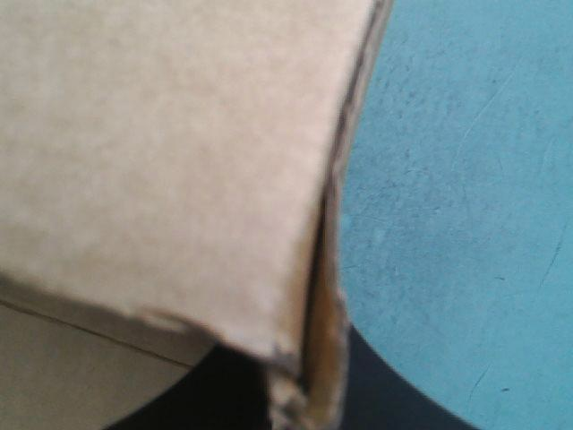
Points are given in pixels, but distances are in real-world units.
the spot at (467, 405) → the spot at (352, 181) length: 0.133 metres
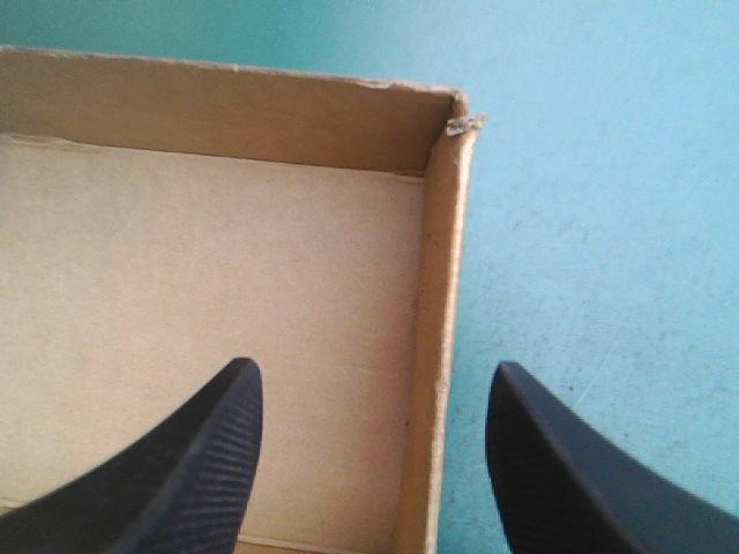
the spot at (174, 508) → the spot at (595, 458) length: 0.058 metres
